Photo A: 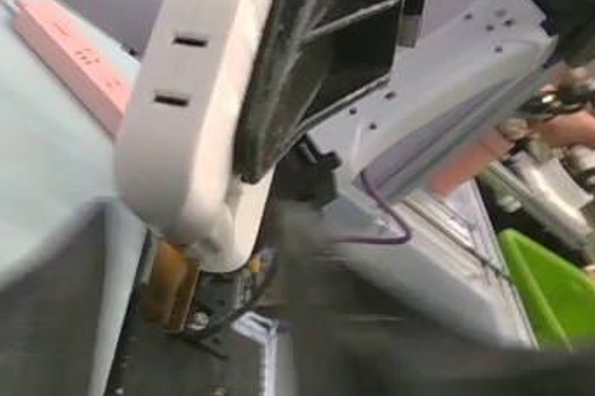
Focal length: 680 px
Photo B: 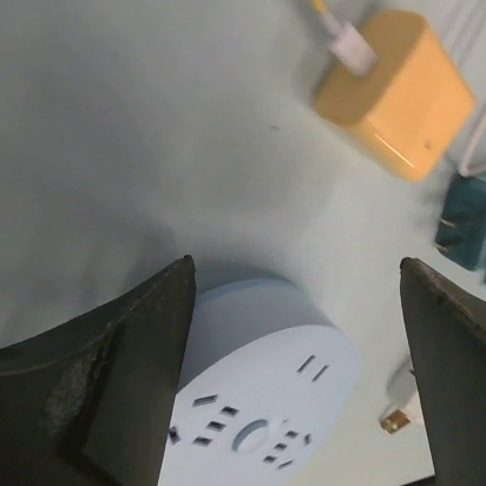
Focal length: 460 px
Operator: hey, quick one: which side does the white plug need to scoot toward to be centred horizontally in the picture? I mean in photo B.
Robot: Left
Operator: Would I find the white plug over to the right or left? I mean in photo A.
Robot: Left
